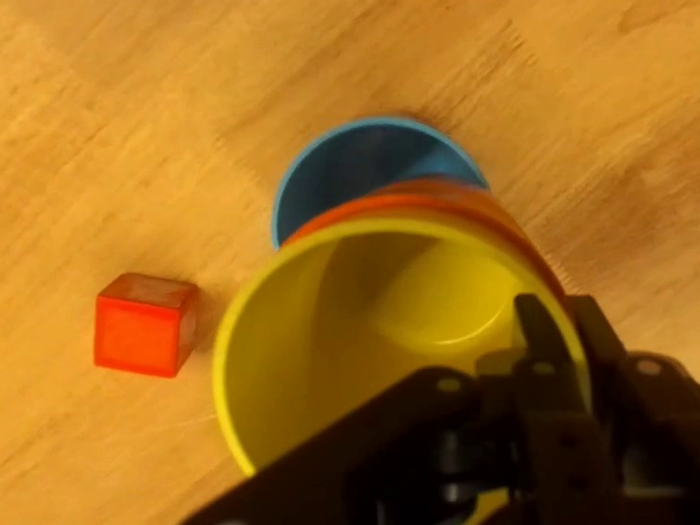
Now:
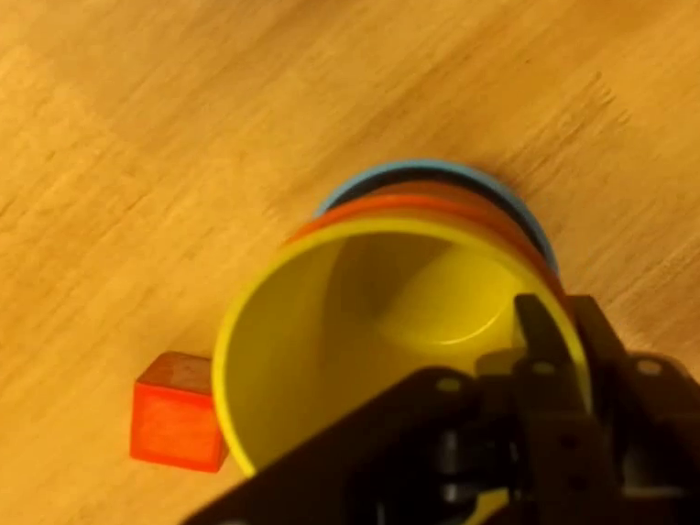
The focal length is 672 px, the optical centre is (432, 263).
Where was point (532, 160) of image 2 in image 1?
[453, 98]
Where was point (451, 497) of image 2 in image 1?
on the gripper
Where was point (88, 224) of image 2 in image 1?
[51, 153]
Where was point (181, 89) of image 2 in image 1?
[135, 28]
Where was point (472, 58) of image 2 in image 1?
[398, 3]
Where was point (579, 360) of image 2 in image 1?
on the gripper
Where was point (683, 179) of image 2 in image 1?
[585, 115]
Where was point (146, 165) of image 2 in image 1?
[103, 99]
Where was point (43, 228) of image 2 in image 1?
[9, 157]
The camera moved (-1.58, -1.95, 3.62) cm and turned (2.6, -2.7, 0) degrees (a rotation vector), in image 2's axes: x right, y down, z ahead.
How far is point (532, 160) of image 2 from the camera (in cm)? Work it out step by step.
Same point in image 1: (453, 98)
Lens distortion: small
Without the rotation = (453, 98) rotated by (-2.6, 2.7, 0) degrees = (484, 130)
Parallax in x = 484 - 532 = -48 px
Pixels from centre = 484 - 432 = 52 px
Depth = (focal length * move right - pixels from centre * move ahead) / parallax = (672 * (-1.58) - 52 * 3.62) / (-48) = (-1061.76 - 188.24) / (-48) = -1250 / (-48) = 26.0 cm
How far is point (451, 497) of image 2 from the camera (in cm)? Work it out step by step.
Same point in image 1: it moves with the camera, so can't triangulate
Estimated depth ~ 12.3 cm
